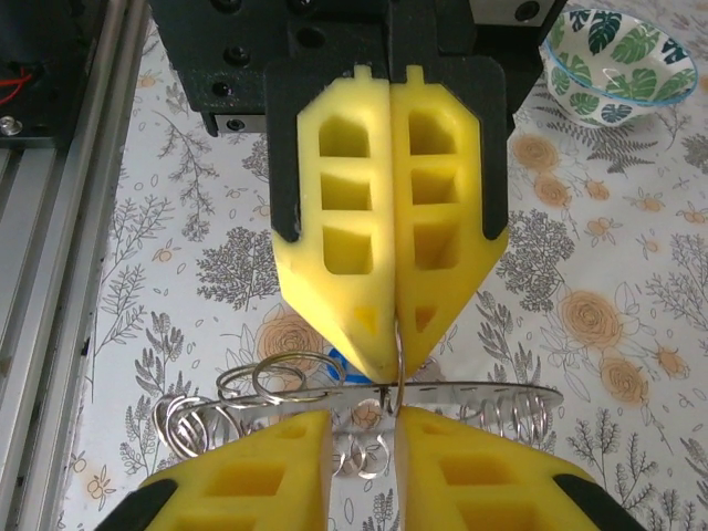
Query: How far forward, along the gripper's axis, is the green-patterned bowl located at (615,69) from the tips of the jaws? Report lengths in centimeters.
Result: About 35.8 cm, forward only.
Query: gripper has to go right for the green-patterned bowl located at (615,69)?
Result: Yes.
